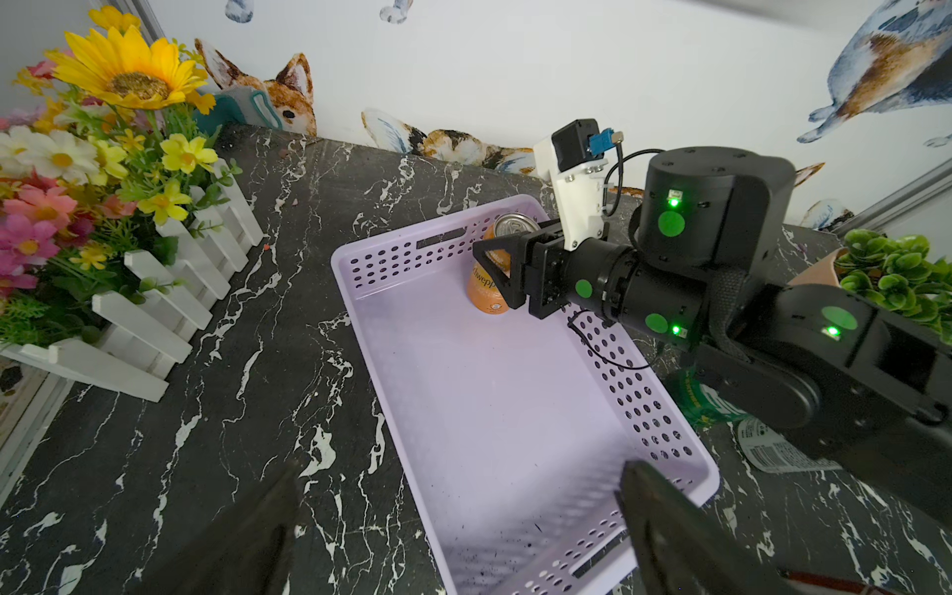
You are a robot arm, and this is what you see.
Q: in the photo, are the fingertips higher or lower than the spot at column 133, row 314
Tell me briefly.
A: The fingertips are lower in the photo.
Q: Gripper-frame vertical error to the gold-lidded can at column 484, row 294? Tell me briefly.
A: The gripper should go 9.0 centimeters down.
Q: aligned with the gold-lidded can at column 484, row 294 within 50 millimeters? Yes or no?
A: no
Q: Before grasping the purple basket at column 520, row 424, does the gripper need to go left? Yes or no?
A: no
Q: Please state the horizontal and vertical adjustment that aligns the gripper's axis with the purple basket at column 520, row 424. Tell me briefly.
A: It's 6.1 centimeters right and 20.2 centimeters down.
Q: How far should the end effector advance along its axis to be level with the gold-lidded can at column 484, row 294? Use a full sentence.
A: The along-axis distance from the fingertips to the gold-lidded can at column 484, row 294 works out to 28.0 centimeters.
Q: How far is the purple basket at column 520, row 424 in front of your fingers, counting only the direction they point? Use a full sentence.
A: The gripper's remaining advance to be level with the purple basket at column 520, row 424 is 20.3 centimeters.
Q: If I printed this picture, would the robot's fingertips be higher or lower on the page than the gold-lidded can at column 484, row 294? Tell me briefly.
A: In the picture, the robot's fingertips appear lower than the gold-lidded can at column 484, row 294.
